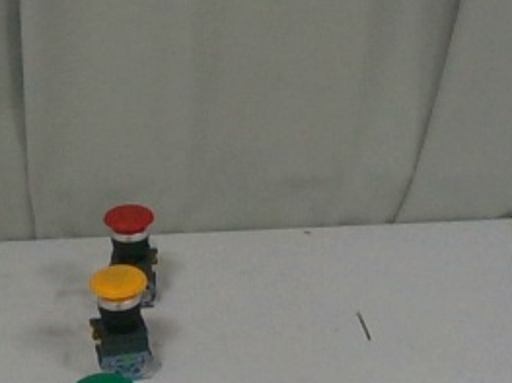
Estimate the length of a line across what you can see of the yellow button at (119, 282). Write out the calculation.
Physical size ≈ 3.7 cm
Endpoints: (90, 282), (146, 282)
Size in the image = 146 - 90 = 56 px
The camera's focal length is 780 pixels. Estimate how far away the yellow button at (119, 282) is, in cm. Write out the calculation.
Depth = focal length * physical size / size in the image = 780 * 3.7 / 56 = 51.5 cm
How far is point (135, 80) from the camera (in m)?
0.616
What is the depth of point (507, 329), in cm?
57.3
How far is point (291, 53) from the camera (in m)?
0.608
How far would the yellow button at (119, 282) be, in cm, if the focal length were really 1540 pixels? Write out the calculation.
Depth = focal length * physical size / size in the image = 1540 * 3.7 / 56 = 101.8 cm
